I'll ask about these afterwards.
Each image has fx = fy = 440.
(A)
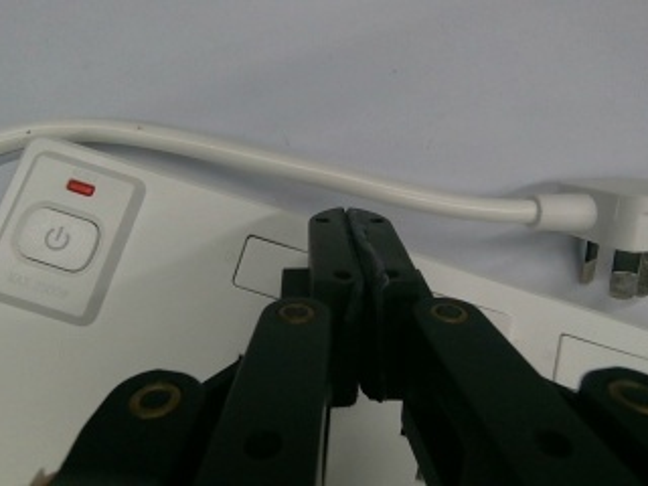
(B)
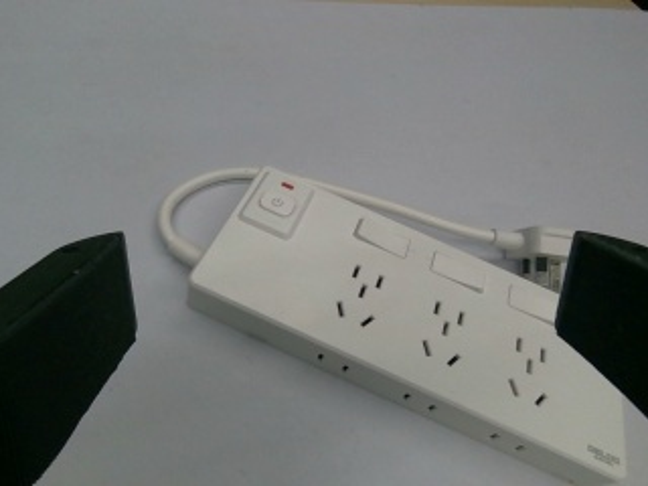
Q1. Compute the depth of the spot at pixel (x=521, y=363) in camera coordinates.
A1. roughly 0.214 metres

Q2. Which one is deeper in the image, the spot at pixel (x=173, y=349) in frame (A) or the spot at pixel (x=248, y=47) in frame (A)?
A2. the spot at pixel (x=248, y=47) in frame (A)

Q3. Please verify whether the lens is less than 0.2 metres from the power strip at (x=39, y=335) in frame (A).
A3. yep

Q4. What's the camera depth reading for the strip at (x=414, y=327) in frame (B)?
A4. roughly 0.212 metres

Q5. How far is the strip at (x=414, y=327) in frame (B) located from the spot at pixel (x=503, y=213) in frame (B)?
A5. roughly 0.136 metres

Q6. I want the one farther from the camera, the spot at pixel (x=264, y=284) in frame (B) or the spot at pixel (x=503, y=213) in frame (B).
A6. the spot at pixel (x=503, y=213) in frame (B)

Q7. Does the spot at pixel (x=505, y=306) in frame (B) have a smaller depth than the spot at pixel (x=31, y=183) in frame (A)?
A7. nope

